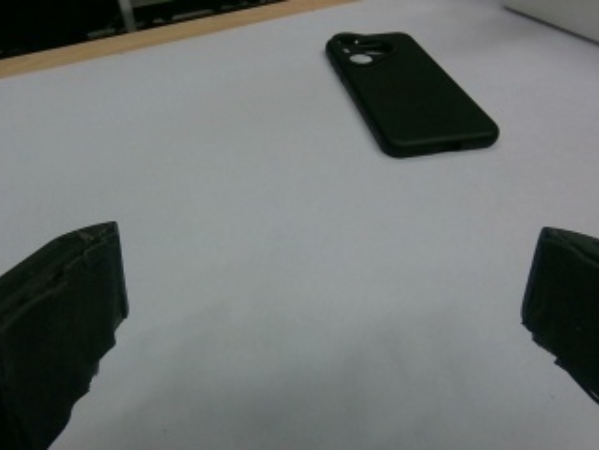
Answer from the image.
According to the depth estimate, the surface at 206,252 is 7.9 inches from the camera.
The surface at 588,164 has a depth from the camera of 9.9 inches.
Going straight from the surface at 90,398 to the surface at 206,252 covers 3.1 inches.
